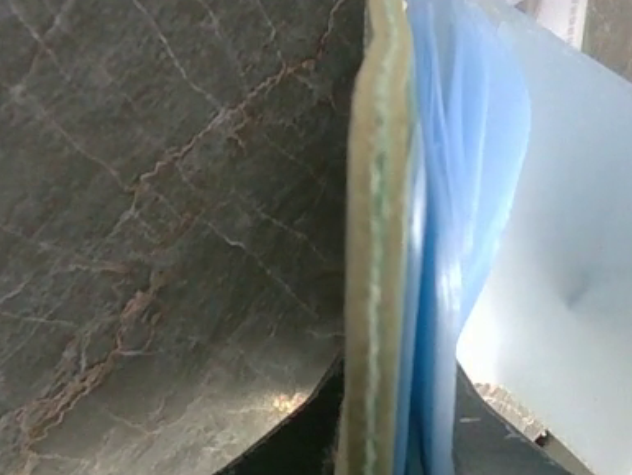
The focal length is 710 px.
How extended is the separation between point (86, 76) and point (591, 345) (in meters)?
0.09

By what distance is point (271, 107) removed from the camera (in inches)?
5.11

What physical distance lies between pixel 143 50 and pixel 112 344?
0.05m

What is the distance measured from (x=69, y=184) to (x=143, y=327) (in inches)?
1.11

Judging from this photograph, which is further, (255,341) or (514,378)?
(255,341)

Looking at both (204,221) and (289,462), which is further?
(204,221)

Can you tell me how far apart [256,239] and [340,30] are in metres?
0.04

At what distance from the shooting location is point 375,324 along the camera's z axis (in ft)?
0.27

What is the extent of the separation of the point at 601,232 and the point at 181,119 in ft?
0.23

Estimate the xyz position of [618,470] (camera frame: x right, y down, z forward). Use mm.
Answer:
(52, 40, 115)

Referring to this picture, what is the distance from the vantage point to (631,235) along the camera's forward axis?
99 millimetres

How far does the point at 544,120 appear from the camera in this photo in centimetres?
10.0

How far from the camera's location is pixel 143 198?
120mm

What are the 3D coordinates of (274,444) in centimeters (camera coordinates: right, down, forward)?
(-0.5, 2.7, 9.1)

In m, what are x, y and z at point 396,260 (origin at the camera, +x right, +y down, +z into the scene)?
(0.009, 0.003, 0.081)

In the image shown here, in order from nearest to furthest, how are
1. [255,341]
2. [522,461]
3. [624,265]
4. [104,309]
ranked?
[522,461] < [624,265] < [104,309] < [255,341]

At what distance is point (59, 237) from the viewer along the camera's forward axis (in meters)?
0.11

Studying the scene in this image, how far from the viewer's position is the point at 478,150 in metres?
0.09

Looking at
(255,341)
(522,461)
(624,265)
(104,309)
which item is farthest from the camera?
(255,341)

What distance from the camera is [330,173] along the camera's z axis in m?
0.14

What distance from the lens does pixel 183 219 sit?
0.12 metres

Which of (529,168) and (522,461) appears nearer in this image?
(522,461)
